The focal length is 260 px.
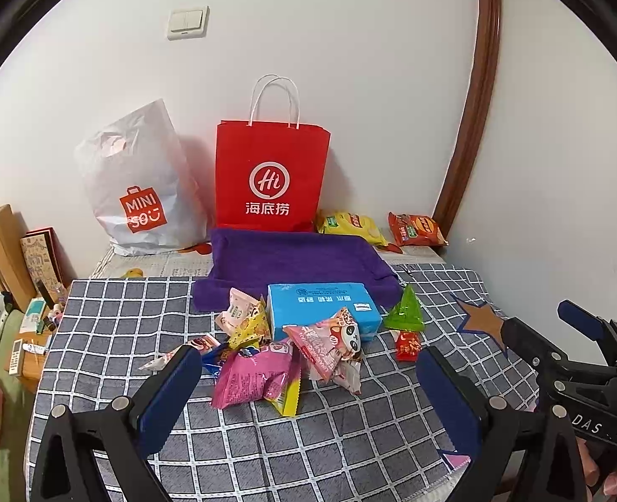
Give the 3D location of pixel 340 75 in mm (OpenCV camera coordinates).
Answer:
(75, -424, 513)

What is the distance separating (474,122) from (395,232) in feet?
1.470

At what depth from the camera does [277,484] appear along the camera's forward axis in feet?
0.587

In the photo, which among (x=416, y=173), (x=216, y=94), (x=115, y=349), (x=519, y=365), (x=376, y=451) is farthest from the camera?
(x=416, y=173)

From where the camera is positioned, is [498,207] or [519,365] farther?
[498,207]

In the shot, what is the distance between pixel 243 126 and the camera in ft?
1.480

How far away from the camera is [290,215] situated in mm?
579

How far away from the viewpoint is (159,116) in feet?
1.208

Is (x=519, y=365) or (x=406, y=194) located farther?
(x=406, y=194)

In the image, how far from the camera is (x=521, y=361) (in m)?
0.343

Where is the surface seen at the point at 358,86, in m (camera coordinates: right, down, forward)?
(0.121, -0.411, 0.538)

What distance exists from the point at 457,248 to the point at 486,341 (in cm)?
43.6

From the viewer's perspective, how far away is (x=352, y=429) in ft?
0.801

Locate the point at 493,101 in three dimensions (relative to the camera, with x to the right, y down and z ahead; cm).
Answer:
(55.0, -46.7, 53.1)

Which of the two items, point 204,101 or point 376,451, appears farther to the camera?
point 204,101

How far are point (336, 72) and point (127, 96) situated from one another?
49.5 centimetres

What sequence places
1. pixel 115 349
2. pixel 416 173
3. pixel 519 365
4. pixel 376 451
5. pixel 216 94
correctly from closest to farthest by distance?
1. pixel 376 451
2. pixel 115 349
3. pixel 519 365
4. pixel 216 94
5. pixel 416 173

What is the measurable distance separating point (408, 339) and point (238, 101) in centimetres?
58.8

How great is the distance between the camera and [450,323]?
1.409ft

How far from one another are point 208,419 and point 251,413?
0.171 feet

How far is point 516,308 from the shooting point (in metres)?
0.508

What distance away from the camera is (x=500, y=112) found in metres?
0.518

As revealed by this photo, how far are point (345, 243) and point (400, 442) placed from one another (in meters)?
0.450
